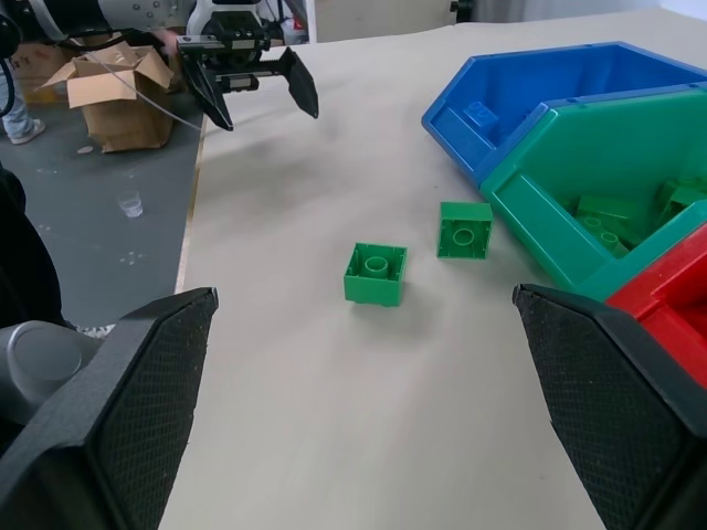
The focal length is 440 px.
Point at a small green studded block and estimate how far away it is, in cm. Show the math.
Location: (465, 221)
Opposite edges: (464, 257), (466, 203)
Apparent size = √((466 - 464)² + (257 - 203)²) = 54 px
True size ≈ 3.6 cm
Distance = focal length · true size / apparent size = 440 · 3.6 / 54 = 29.3 cm
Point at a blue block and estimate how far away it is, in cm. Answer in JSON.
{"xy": [497, 98], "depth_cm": 38.4}
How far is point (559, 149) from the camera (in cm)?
28.2
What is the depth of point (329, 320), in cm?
26.1
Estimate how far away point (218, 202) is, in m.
0.366
